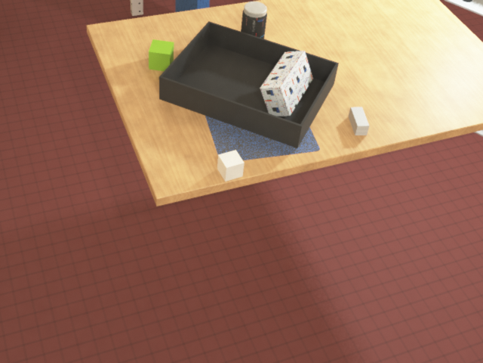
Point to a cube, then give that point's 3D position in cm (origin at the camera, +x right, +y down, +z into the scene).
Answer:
(230, 165), at (-2.6, -3.7, 159.8)

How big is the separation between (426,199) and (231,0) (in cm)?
167.4

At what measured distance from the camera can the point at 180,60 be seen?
1846 mm

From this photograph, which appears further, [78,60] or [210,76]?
[78,60]

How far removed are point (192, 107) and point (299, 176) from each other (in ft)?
3.85

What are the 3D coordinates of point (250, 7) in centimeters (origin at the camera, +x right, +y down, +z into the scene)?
(2.5, -49.6, 192.4)

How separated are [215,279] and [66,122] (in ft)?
3.48

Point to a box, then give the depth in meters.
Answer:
(287, 83), 1.751 meters

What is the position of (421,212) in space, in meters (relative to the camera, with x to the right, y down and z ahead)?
(0.746, 0.130, 2.795)

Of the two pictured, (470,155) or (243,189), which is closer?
(243,189)

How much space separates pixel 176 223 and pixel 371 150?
3.619 feet

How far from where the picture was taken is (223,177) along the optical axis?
163.3cm

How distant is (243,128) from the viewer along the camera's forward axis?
175.8 cm

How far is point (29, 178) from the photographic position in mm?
2749

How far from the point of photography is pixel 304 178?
2876 mm

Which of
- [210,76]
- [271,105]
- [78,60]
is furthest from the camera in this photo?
[78,60]

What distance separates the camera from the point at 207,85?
1870 millimetres

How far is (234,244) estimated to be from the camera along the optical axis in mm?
2601

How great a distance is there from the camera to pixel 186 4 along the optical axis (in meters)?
3.37
